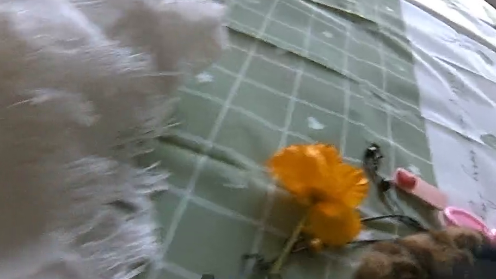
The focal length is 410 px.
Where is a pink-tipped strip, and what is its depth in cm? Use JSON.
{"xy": [417, 186], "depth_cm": 32.0}
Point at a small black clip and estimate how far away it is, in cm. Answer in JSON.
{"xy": [373, 153], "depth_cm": 32.8}
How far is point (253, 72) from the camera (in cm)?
35.8
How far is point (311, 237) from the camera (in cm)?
26.0
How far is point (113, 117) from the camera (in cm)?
19.4
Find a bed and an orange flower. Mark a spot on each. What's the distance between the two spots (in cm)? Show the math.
Bed: at (292, 6), depth ≈ 48.6 cm
Orange flower: at (320, 190), depth ≈ 25.9 cm
Gap across the image ≈ 23.4 cm
Depth gap = 48.6 - 25.9 = 22.7 cm
Distance = √(gap across the image² + depth gap²) = √(23.4² + 22.7²) = 32.6 cm
